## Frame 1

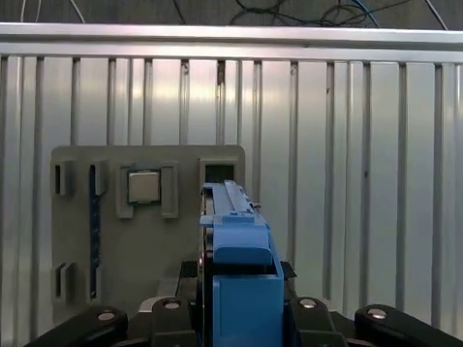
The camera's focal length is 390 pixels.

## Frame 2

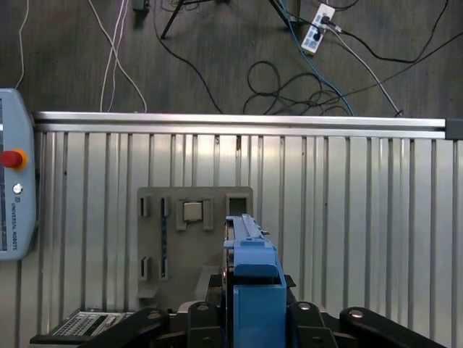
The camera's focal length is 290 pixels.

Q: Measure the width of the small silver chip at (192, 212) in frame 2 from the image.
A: 3.3 centimeters
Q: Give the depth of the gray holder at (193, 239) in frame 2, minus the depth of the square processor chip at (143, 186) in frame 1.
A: 11.1 centimeters
